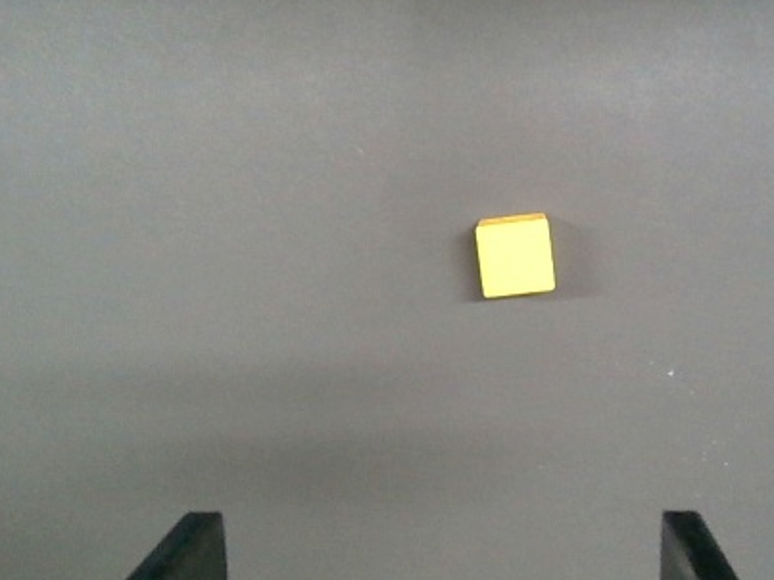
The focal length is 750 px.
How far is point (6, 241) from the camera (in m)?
0.576
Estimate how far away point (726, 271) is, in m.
0.560
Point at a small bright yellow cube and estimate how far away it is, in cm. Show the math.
Location: (513, 244)
Opposite edges: (511, 218), (519, 294)
Size in pixels = √((519 − 511)² + (294 − 218)²) = 76 px
True size ≈ 5.3 cm
Distance from the camera = focal length × true size / size in pixels = 750 × 5.3 / 76 = 52.3 cm
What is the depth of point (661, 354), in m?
0.572
